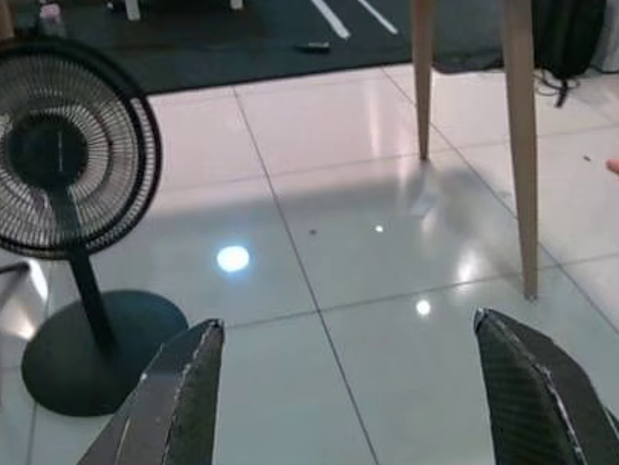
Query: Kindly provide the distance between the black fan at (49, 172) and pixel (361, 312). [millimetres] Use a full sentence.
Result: The actual distance between the black fan at (49, 172) and pixel (361, 312) is close to 616 millimeters.
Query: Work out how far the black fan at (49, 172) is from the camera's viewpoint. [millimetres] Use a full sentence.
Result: Looking through the camera, the black fan at (49, 172) is about 874 millimeters away.
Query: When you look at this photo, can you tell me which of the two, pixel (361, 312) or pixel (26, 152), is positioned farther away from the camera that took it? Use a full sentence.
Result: In terms of distance to the camera, between pixel (361, 312) and pixel (26, 152) the larger belongs to pixel (361, 312).
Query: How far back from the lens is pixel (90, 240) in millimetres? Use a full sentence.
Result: Measured from the camera, pixel (90, 240) is 903 millimeters away.
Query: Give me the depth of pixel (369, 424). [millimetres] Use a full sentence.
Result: As far as I can tell, pixel (369, 424) is 985 millimeters from the camera.
